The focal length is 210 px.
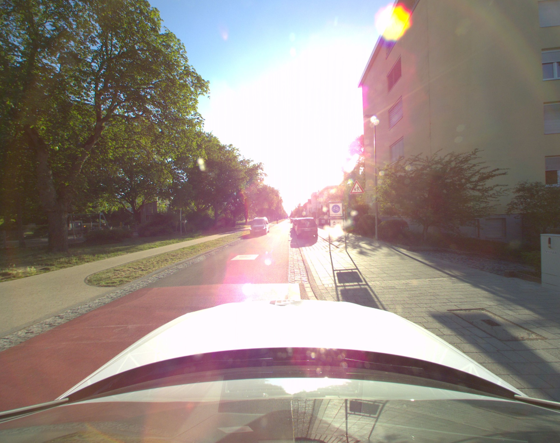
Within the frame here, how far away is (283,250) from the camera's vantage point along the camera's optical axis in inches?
419

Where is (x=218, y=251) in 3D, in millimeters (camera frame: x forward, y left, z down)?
(11142, 3506, 1663)

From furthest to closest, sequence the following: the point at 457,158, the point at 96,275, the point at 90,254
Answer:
the point at 457,158
the point at 90,254
the point at 96,275

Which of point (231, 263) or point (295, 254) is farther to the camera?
point (295, 254)

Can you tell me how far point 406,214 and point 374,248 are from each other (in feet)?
7.19

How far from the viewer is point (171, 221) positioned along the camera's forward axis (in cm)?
1999

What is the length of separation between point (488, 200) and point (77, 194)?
67.8ft

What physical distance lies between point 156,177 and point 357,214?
705 inches

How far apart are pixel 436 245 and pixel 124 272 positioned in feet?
39.6

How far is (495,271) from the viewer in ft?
17.0

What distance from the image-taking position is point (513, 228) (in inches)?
439

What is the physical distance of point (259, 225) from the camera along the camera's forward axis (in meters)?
22.6

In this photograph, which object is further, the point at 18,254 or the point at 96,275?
the point at 18,254

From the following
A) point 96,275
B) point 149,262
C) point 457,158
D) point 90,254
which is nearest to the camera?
point 96,275

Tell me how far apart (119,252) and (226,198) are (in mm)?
25025

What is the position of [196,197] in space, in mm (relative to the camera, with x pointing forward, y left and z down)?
(25511, 10610, -2763)

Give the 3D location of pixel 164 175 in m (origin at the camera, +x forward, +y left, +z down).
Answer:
(14.14, 8.03, -2.96)

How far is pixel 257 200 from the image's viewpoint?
45.2m

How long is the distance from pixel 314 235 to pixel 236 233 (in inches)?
382

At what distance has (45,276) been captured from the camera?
6367 mm

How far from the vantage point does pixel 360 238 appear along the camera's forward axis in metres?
13.5

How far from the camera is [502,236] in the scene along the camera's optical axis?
11216 mm

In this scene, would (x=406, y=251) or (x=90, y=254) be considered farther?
(x=90, y=254)
